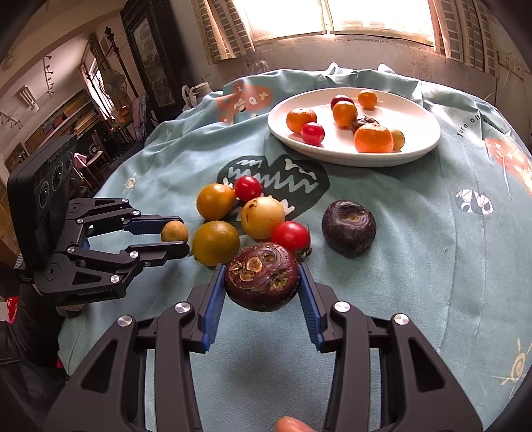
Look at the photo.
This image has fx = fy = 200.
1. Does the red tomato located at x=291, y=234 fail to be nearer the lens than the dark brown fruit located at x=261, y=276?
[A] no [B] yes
B
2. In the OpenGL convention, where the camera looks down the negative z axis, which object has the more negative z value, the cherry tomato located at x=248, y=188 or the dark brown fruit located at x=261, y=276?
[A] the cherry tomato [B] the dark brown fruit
A
